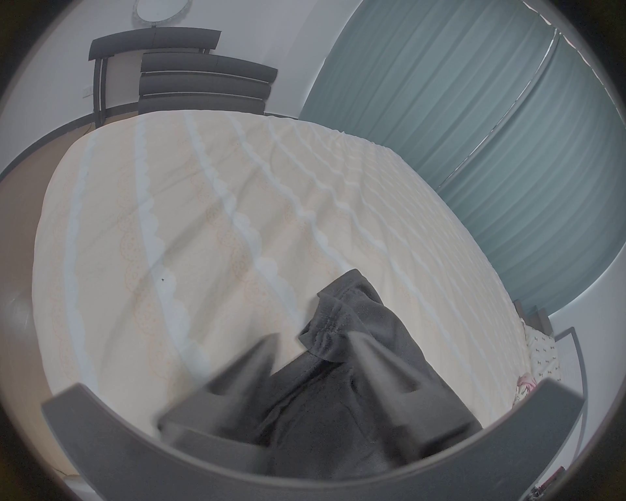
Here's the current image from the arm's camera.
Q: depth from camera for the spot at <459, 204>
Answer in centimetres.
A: 103.0 centimetres or so.
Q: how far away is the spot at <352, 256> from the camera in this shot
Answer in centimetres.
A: Around 19.0 centimetres.
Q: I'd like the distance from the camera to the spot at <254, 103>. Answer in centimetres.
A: 128.3 centimetres or so.
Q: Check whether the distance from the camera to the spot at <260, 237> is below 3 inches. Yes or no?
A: No
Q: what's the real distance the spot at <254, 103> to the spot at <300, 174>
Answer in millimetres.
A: Roughly 1769 millimetres in a straight line.
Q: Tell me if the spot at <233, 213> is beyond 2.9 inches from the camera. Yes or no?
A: Yes
